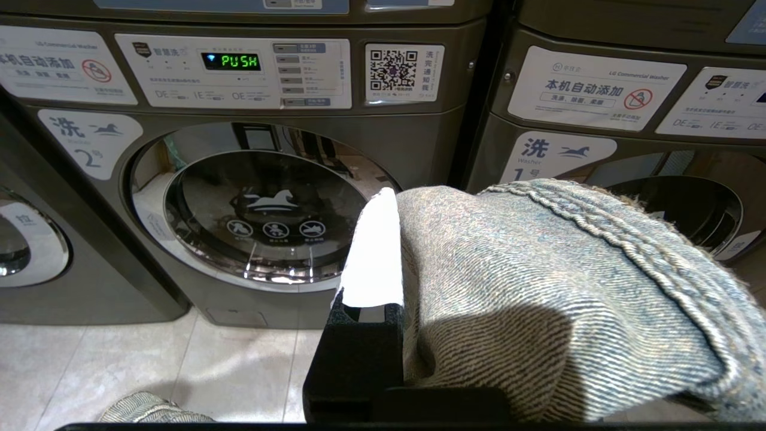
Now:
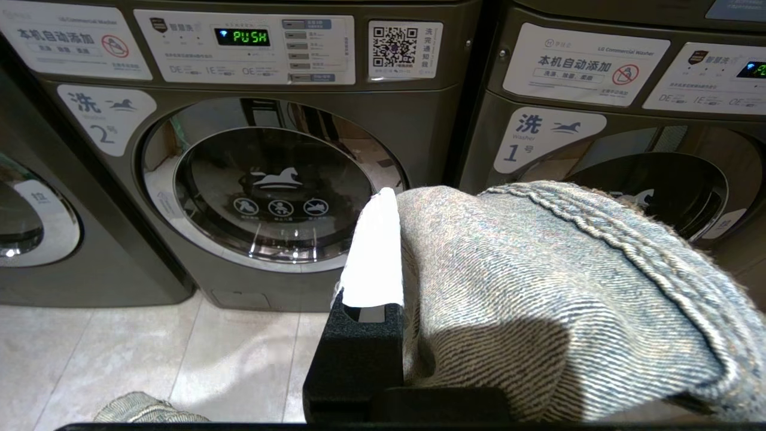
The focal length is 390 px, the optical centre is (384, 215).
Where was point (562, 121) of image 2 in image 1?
[570, 146]
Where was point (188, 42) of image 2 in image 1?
[173, 67]
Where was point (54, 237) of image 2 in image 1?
[42, 258]
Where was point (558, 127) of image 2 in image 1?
[565, 152]
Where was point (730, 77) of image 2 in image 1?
[749, 102]
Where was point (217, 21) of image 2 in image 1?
[204, 45]
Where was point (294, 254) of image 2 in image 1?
[291, 273]
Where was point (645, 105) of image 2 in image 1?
[658, 130]
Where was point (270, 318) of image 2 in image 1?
[267, 336]
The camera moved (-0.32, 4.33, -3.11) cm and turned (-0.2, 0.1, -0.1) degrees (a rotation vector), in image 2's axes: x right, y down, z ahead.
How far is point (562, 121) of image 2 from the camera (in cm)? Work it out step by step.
Match in image 1: (570, 146)
Lens distortion: small
With the camera's turn undone = (570, 146) rotated by (0.2, -0.1, 0.1) degrees = (569, 145)
Disparity in y = 145 - 121 = 24 px
Pixels from centre = 145 - 215 = -70 px
Depth = (focal length * move down - pixels from centre * move ahead) / disparity = (390 * 4.33 - (-70) * (-3.11)) / 24 = (1688.7 - 217.7) / 24 = 1471 / 24 = 61.3 cm
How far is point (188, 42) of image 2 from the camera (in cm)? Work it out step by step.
Match in image 1: (173, 67)
Lens distortion: small
With the camera's turn undone = (173, 67) rotated by (0.2, -0.1, 0.1) degrees = (172, 65)
Disparity in y = 65 - 42 = 23 px
Pixels from centre = 65 - 215 = -150 px
Depth = (focal length * move down - pixels from centre * move ahead) / disparity = (390 * 4.33 - (-150) * (-3.11)) / 23 = (1688.7 - 466.5) / 23 = 1222.2 / 23 = 53.1 cm
